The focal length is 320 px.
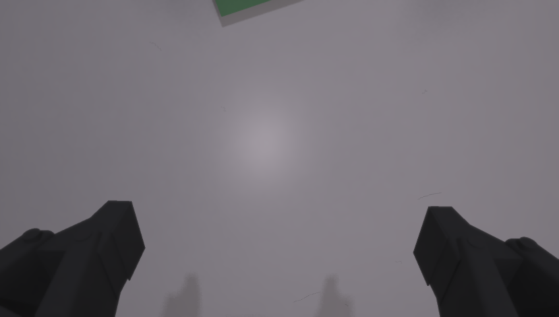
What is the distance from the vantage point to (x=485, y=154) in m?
0.21

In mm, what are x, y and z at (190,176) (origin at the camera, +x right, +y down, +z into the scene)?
(-62, 12, 227)

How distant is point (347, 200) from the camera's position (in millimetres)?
234

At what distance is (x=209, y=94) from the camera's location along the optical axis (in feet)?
0.63

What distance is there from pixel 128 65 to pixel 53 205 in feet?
0.46

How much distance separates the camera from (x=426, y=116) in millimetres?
195

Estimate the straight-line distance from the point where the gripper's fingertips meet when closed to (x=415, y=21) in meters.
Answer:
0.13

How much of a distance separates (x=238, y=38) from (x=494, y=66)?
0.459 ft

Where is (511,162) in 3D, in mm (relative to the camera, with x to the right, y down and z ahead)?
(150, 3, 211)

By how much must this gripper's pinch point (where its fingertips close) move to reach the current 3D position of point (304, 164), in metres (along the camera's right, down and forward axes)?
(0.017, -0.021, 0.100)

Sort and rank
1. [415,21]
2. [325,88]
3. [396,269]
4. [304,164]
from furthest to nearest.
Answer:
[396,269]
[304,164]
[325,88]
[415,21]

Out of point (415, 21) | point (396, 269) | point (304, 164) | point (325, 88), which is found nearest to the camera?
point (415, 21)

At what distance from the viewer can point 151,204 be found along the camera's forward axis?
0.797ft

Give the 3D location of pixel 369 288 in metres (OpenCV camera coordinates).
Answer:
(0.080, 0.116, 0.289)

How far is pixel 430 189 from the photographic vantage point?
0.739 feet

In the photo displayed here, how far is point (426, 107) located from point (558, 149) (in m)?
0.09

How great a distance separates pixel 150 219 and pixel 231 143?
0.10m

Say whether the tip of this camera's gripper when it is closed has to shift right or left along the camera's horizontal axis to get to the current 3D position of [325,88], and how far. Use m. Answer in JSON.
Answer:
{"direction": "right", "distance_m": 0.027}

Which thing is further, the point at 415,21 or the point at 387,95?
the point at 387,95

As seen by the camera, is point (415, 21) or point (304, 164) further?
point (304, 164)

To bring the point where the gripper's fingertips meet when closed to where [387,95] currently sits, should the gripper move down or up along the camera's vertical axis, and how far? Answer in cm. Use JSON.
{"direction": "up", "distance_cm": 6.2}

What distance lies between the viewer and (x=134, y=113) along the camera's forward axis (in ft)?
0.66

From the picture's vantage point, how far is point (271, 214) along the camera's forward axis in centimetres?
24.4

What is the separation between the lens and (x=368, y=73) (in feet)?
0.60

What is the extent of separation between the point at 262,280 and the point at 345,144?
0.15 m

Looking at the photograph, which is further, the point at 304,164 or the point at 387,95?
the point at 304,164

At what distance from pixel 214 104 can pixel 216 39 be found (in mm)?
38
